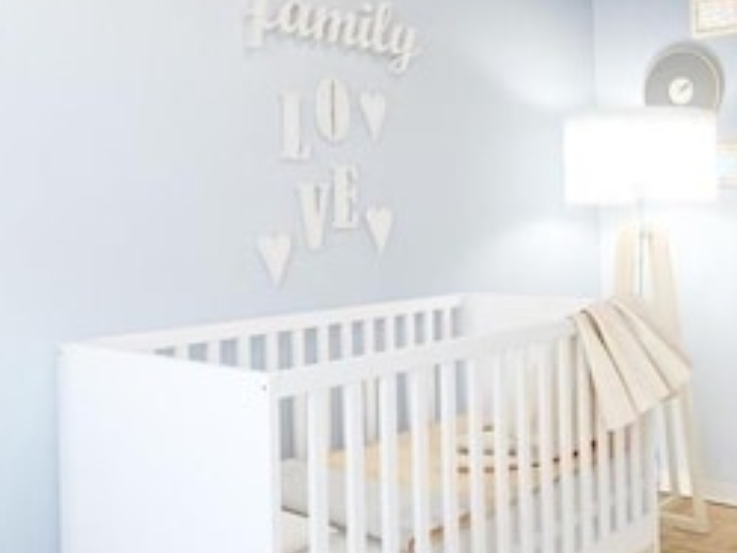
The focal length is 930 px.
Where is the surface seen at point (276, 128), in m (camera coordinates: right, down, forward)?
(-0.22, -0.39, 2.53)

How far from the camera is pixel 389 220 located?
283 centimetres

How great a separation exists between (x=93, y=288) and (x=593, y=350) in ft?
3.83

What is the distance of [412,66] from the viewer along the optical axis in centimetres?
292

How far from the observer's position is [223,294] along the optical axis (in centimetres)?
242

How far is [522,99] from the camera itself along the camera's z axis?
335 centimetres

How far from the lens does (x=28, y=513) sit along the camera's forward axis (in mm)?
2094

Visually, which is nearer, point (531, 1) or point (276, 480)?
point (276, 480)

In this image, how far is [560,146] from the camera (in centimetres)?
354

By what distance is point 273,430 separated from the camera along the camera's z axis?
1557mm

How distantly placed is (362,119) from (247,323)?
2.41 feet

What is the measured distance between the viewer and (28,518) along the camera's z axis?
2.09 m

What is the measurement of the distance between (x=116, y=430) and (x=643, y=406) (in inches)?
48.2

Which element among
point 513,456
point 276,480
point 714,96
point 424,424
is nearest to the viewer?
point 276,480

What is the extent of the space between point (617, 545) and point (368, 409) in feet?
2.67

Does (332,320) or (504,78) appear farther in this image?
(504,78)

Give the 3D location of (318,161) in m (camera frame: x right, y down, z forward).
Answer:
(-0.12, -0.32, 2.64)

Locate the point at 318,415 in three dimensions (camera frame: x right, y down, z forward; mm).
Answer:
(-76, 240, 1659)

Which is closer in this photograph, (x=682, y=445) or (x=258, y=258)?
(x=258, y=258)

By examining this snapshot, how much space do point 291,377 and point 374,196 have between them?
4.12 feet

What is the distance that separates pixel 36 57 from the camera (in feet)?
6.92

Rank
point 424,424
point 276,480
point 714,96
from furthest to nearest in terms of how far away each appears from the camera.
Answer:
point 714,96 → point 424,424 → point 276,480

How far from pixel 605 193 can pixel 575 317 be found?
0.98 metres
